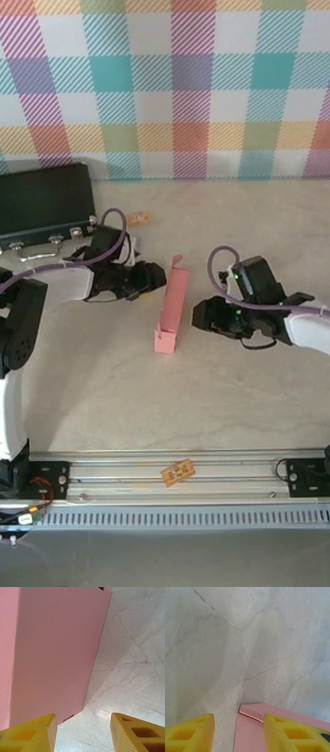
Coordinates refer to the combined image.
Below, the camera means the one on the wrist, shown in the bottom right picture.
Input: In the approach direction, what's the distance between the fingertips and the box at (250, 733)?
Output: Around 1.1 cm to go.
